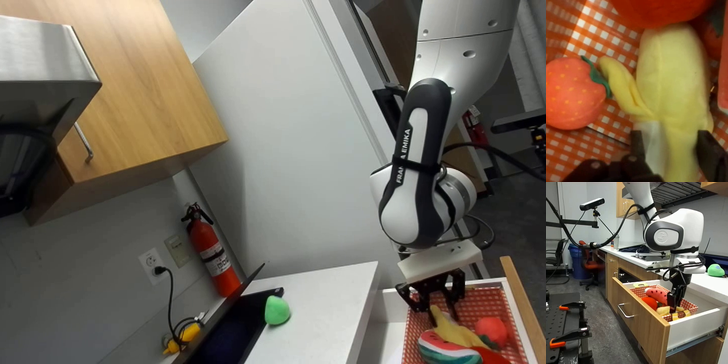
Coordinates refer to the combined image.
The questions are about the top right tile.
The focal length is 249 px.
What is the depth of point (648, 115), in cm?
17.3
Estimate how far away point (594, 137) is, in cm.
21.4
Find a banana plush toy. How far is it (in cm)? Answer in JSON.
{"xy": [675, 83], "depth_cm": 16.6}
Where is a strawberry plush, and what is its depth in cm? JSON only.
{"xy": [568, 93], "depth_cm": 17.0}
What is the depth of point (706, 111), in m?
0.176
